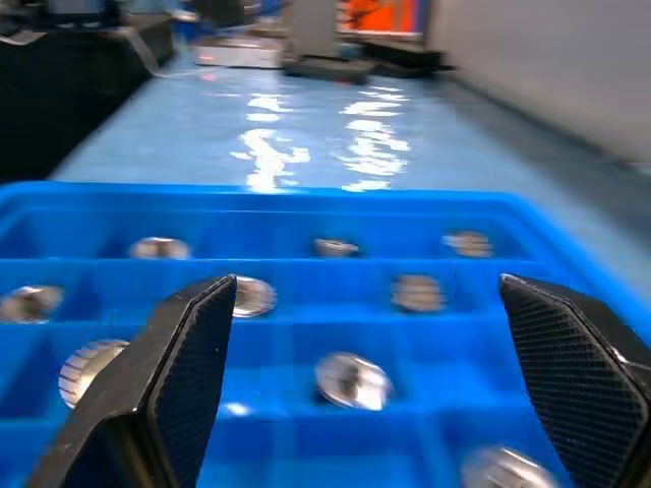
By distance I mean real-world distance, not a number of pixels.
Q1. What distance is there between pixel column 448, row 286 and pixel column 619, row 460?
A1. 7.1 inches

Q2. the depth at pixel column 318, row 459?
A2. 6.2 inches

Q3. distance from camera to pixel column 448, row 286?
A3. 9.4 inches

Q4. So how far away from us is pixel column 572, row 272 in this picture?
A4. 8.7 inches

Q5. How far into the scene is pixel column 468, row 295, counting from the camera?
A5. 9.3 inches

